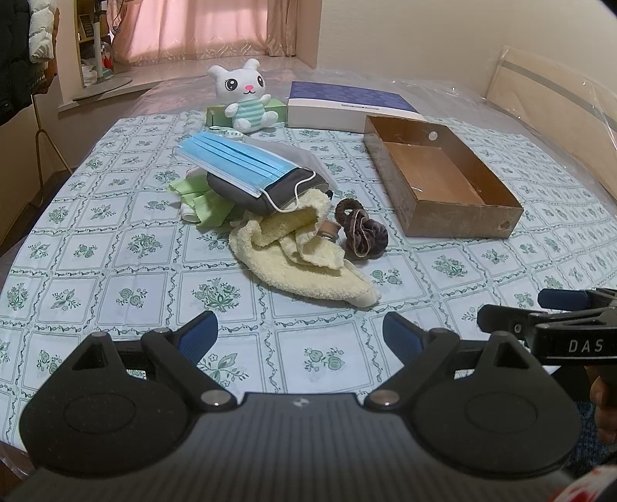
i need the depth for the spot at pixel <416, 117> 64.5 centimeters
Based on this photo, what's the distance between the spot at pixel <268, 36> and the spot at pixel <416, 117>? 163.4 centimeters
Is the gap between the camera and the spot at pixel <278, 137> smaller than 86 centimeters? Yes
